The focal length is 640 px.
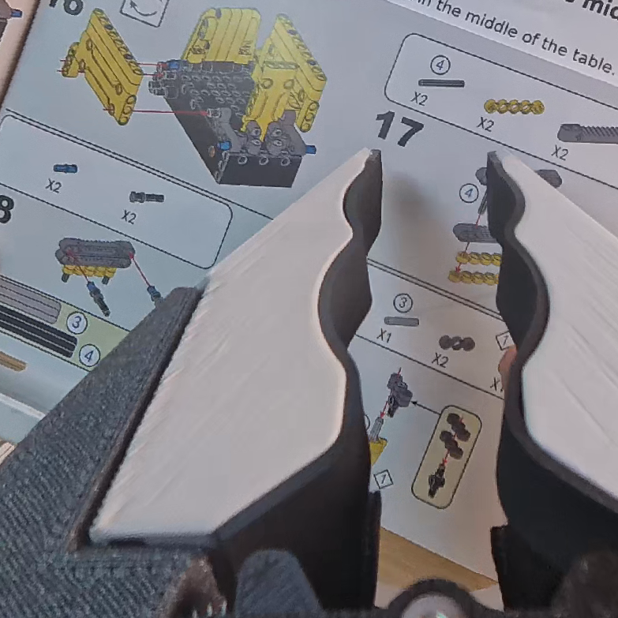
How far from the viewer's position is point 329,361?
0.276 feet

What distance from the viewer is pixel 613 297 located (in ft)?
0.280

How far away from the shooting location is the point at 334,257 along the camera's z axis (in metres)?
0.100

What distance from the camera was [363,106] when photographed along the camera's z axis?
16.0cm

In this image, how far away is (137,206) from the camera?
0.182 meters
